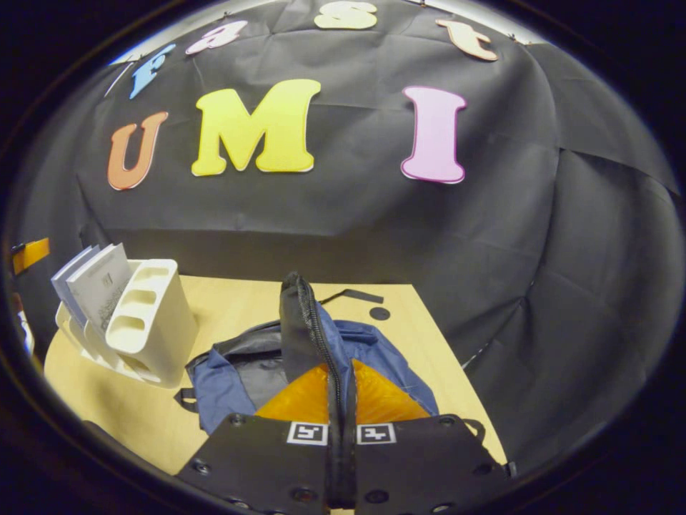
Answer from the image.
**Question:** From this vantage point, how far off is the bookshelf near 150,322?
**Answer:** approx. 27.3 centimeters

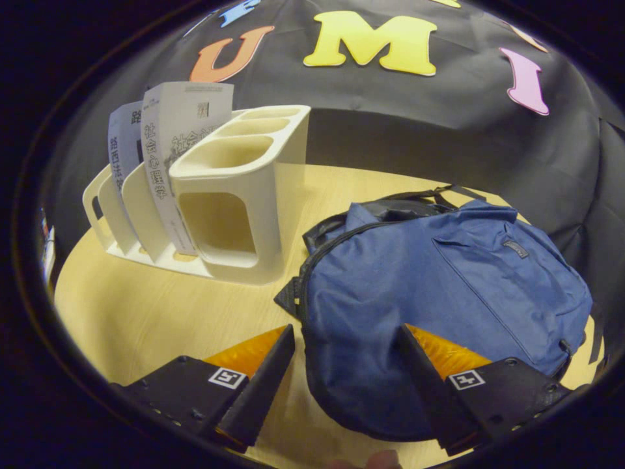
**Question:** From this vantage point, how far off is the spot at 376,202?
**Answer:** approx. 32.3 centimeters

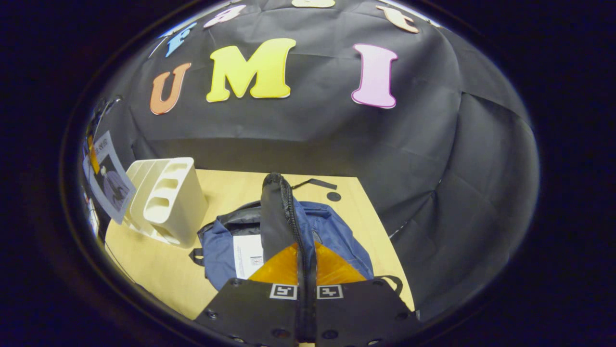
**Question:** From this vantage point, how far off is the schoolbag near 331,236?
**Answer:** approx. 38.3 centimeters

